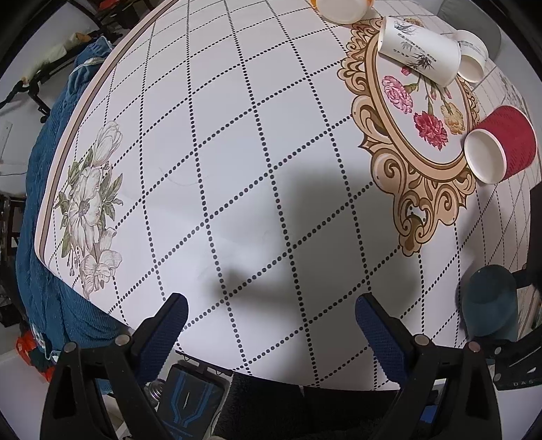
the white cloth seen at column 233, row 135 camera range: 9.1 inches
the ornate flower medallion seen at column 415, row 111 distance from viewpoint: 9.1 inches
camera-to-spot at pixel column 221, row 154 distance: 9.0 inches
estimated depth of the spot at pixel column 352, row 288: 8.6 inches
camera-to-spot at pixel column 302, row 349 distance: 8.4 inches
